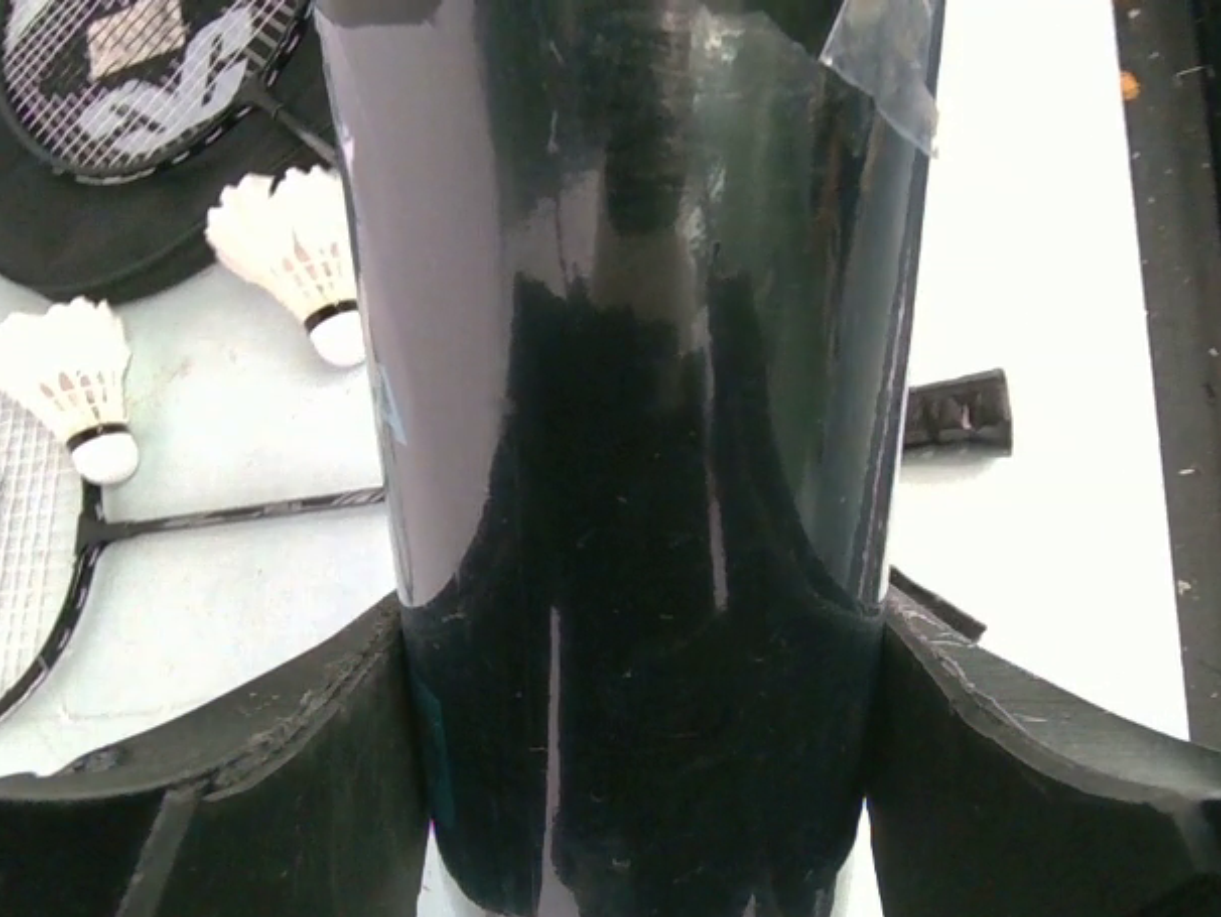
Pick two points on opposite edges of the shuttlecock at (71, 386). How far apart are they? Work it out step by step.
True size ≈ 5.4 cm
Edges: (40, 419), (123, 333)
Size in pixels = √((123 − 40)² + (419 − 333)²) = 120 px
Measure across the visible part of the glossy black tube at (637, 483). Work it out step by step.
True size ≈ 5.5 cm
Edges: (389, 483), (891, 483)
Size in pixels = 891 − 389 = 502 px
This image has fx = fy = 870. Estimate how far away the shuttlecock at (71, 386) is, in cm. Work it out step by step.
Depth = focal length × true size / size in pixels = 870 × 5.4 / 120 = 39.1 cm
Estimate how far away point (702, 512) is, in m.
0.083
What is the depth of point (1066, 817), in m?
0.066
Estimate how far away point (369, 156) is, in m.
0.079
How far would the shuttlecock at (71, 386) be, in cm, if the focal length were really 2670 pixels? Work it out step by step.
Depth = focal length × true size / size in pixels = 2670 × 5.4 / 120 = 120.2 cm
